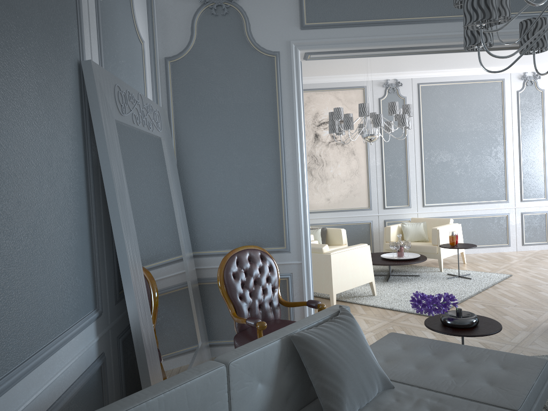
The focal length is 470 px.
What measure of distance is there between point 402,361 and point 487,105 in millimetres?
5823

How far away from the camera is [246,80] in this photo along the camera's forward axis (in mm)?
3397

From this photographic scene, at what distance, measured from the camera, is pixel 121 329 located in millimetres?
2247

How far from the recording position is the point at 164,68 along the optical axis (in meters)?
3.39

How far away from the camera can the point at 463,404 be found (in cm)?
182

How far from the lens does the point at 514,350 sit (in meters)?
3.29

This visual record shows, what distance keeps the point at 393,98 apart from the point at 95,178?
5.78 metres

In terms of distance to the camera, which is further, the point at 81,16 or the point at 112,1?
the point at 112,1

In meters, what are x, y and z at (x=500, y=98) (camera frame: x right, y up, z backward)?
(3.37, 1.47, -7.05)

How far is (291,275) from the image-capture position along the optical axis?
3.45 m

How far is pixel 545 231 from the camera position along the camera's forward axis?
23.4 feet

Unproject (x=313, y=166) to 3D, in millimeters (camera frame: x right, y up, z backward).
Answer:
(585, 454, -7063)

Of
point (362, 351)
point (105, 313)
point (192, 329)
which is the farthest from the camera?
point (192, 329)

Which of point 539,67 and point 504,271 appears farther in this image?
point 539,67

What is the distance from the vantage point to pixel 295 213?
3.43 m

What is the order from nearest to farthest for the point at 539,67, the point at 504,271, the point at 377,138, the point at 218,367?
the point at 218,367 → the point at 377,138 → the point at 504,271 → the point at 539,67

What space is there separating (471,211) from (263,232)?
4.76 meters

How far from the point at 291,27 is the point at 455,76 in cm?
450

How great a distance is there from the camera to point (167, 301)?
251 cm

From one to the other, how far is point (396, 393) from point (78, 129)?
1662 millimetres

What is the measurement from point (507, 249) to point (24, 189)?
7.16 meters

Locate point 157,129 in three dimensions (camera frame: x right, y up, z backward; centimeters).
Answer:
(-72, 41, -291)
